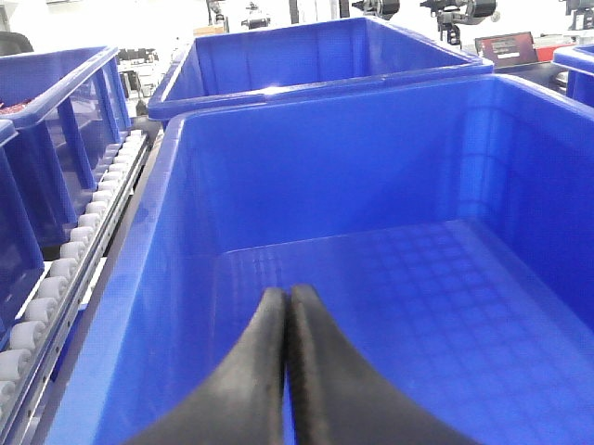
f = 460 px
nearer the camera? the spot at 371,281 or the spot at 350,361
The spot at 350,361
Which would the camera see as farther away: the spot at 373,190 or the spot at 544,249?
The spot at 373,190
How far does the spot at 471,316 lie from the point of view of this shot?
387 millimetres
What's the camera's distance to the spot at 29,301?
490 millimetres
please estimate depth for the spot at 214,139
442 millimetres
